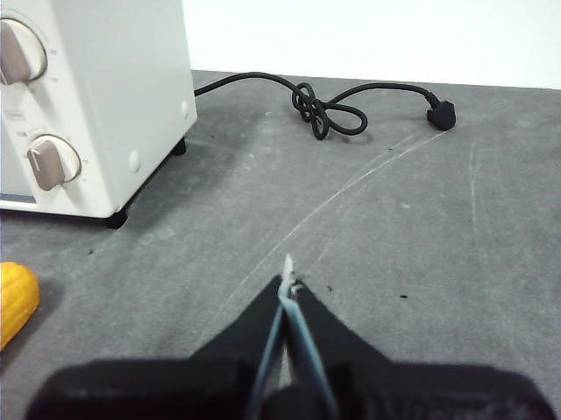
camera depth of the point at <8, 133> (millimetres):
273
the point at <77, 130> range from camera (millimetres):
266
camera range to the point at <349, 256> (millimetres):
315
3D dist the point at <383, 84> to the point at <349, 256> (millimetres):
306
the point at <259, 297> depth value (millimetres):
110
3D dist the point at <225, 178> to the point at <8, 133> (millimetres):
193
